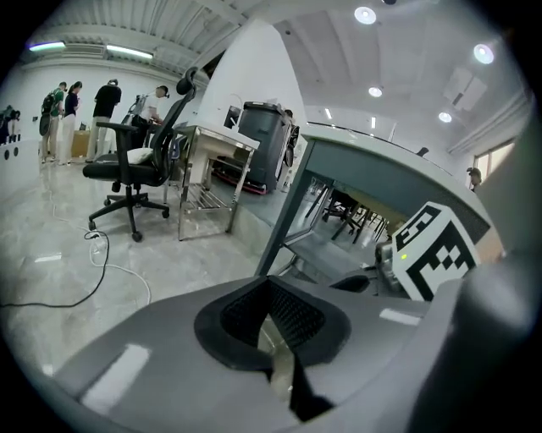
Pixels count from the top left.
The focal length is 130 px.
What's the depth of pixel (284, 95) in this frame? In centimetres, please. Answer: That's 249.5cm.
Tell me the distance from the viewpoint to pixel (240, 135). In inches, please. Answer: The camera is 29.4in from pixel (240, 135).
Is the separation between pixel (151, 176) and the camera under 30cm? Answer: No
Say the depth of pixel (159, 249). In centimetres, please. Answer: About 64.7cm.
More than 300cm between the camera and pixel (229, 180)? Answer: No
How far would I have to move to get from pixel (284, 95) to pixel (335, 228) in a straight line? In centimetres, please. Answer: My estimate is 332.2cm.
